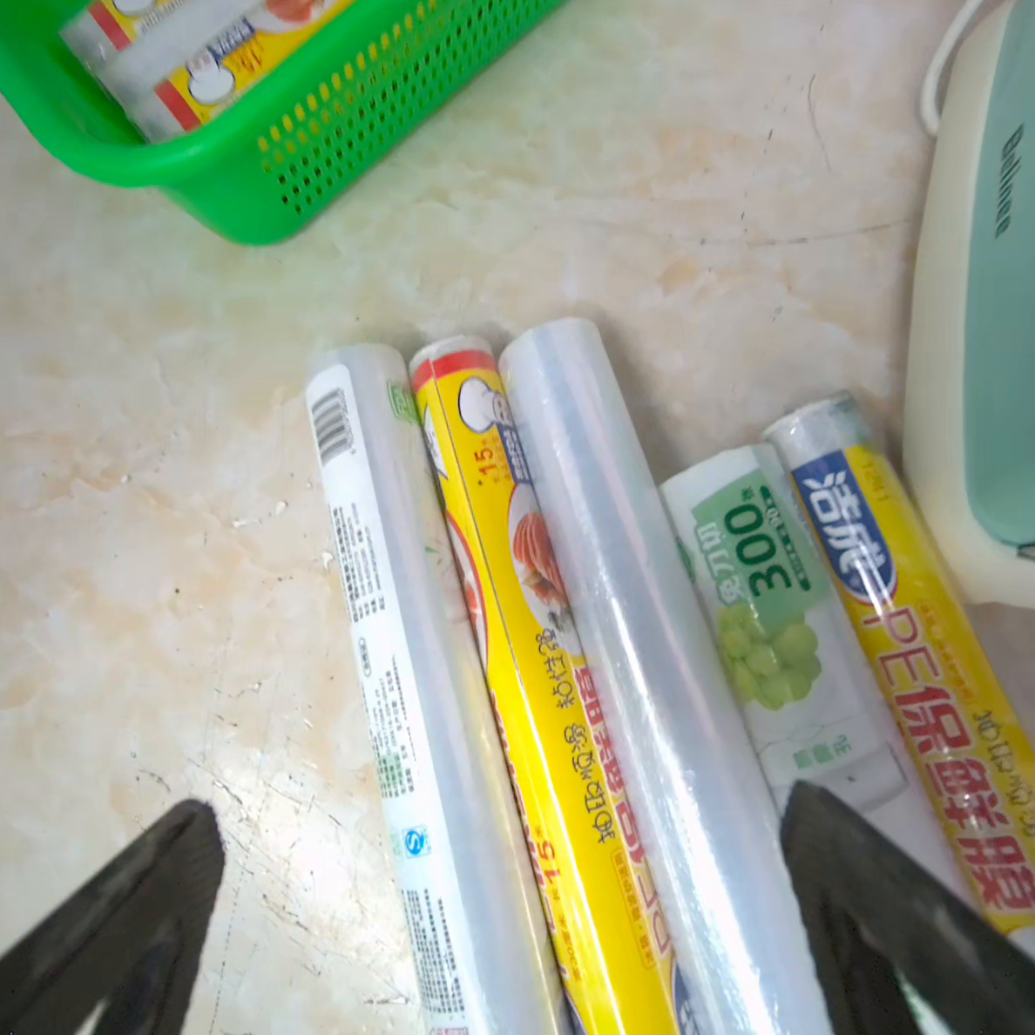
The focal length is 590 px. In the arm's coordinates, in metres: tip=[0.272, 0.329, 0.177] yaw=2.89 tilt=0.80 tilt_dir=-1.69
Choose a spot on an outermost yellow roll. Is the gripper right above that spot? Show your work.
Outermost yellow roll: pixel (610, 935)
Where the gripper would land: (546, 762)
Gap right in the image ≈ 0.021 m
Gap up in the image ≈ -0.049 m
Image right, in the arm's axes = (cos(yaw), sin(yaw)) = (cos(2.89), sin(2.89)) = (-0.969, 0.249)
Image up, in the arm's axes = (-sin(yaw), cos(yaw)) = (-0.249, -0.969)
Move = gap right * image right + gap up * image up = 0.021 * (-0.969, 0.249) + (-0.049) * (-0.249, -0.969) = (-0.008, 0.053) m
Target = tip + move = (0.272, 0.329) + (-0.008, 0.053) = (0.264, 0.382) m
Length of the move = sqrt((-0.008)^2 + 0.053^2) = 0.054 m
Lined up (within 0.02 m)? 0.054 >= 0.02, so no
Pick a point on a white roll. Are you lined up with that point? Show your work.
White roll: pixel (679, 735)
Where the gripper would land: (546, 762)
Gap right in the image ≈ 0.047 m
Gap up in the image ≈ 0.009 m
Image right, in the arm's axes = (cos(yaw), sin(yaw)) = (cos(2.89), sin(2.89)) = (-0.969, 0.249)
Image up, in the arm's axes = (-sin(yaw), cos(yaw)) = (-0.249, -0.969)
Move = gap right * image right + gap up * image up = 0.047 * (-0.969, 0.249) + 0.009 * (-0.249, -0.969) = (-0.048, 0.003) m
Target = tip + move = (0.272, 0.329) + (-0.048, 0.003) = (0.224, 0.332) m
Length of the move = sqrt((-0.048)^2 + 0.003^2) = 0.048 m
Lined up (within 0.02 m)? 0.048 >= 0.02, so no
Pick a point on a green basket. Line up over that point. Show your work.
Green basket: pixel (261, 169)
Where the gripper would land: (546, 762)
Gap right in the image ≈ -0.124 m
Gap up in the image ≈ 0.232 m
Image right, in the arm's axes = (cos(yaw), sin(yaw)) = (cos(2.89), sin(2.89)) = (-0.969, 0.249)
Image up, in the arm's axes = (-sin(yaw), cos(yaw)) = (-0.249, -0.969)
Move = gap right * image right + gap up * image up = -0.124 * (-0.969, 0.249) + 0.232 * (-0.249, -0.969) = (0.062, -0.256) m
Target = tip + move = (0.272, 0.329) + (0.062, -0.256) = (0.334, 0.073) m
Length of the move = sqrt(0.062^2 + (-0.256)^2) = 0.263 m
Lined up before the move (within 0.02 m)? 0.263 >= 0.02, so no
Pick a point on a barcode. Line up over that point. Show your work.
Barcode: pixel (331, 422)
Where the gripper would land: (546, 762)
Gap right in the image ≈ -0.088 m
Gap up in the image ≈ 0.123 m
Image right, in the arm's axes = (cos(yaw), sin(yaw)) = (cos(2.89), sin(2.89)) = (-0.969, 0.249)
Image up, in the arm's axes = (-sin(yaw), cos(yaw)) = (-0.249, -0.969)
Move = gap right * image right + gap up * image up = -0.088 * (-0.969, 0.249) + 0.123 * (-0.249, -0.969) = (0.055, -0.141) m
Target = tip + move = (0.272, 0.329) + (0.055, -0.141) = (0.327, 0.188) m
Length of the move = sqrt(0.055^2 + (-0.141)^2) = 0.151 m
Lined up before the move (within 0.02 m)? 0.151 >= 0.02, so no
